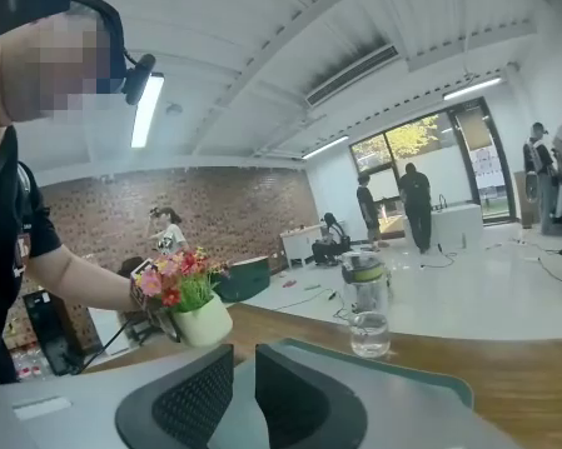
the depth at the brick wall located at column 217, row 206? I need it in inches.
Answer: 134.3
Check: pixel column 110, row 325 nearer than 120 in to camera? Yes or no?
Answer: yes
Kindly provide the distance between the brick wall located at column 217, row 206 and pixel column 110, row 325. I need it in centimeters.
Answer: 259.6
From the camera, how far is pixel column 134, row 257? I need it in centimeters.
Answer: 218.9
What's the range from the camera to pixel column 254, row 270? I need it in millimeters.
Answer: 3075
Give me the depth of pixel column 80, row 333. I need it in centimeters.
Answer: 135.9
